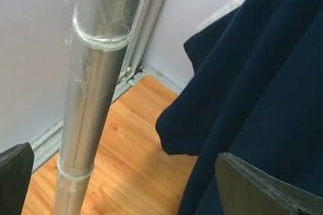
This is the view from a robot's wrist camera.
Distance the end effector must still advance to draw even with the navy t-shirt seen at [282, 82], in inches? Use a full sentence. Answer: The remaining forward travel before the fingers are even with the navy t-shirt seen at [282, 82] is 3.4 inches.
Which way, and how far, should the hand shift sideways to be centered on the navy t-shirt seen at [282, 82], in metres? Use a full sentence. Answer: The side offset from the fingertips to the navy t-shirt seen at [282, 82] works out to 0.112 metres to the right.
